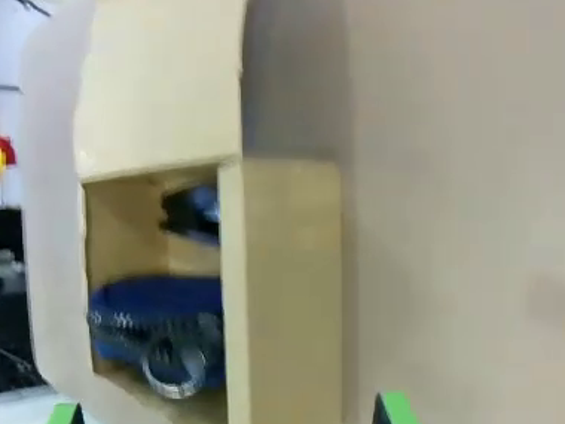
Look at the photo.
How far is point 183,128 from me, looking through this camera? Approx. 33.9 cm
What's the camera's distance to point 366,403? Approx. 33.7 cm
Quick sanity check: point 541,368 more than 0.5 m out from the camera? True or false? False
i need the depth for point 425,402 Approx. 30.3 cm
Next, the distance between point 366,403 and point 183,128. Approx. 21.6 cm
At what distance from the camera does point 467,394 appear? Approx. 28.3 cm
